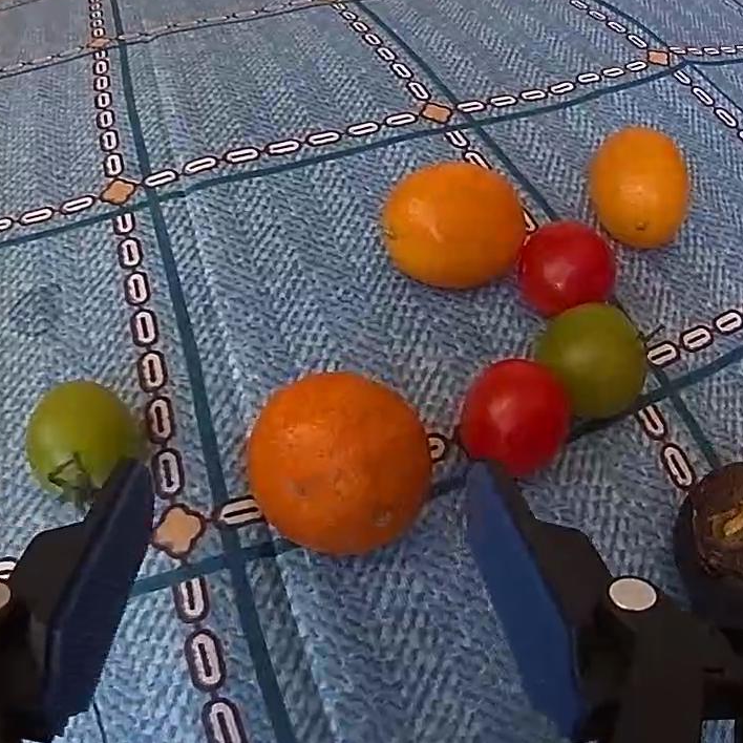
Q1. If a reach ended at the large orange at (338,451) instead of the small orange at (640,181), which way must the arm go to fix it, left or right?
A1. Right

Q2. Someone ordered these by distance from the lens, farthest first: the small orange at (640,181), then the large orange at (338,451). Is that correct or wrong?
A2. Correct

Q3. Copying the photo's arrangement of the small orange at (640,181) and the large orange at (338,451) onto a shelf, which side would the small orange at (640,181) occupy, right or left?
A3. Right

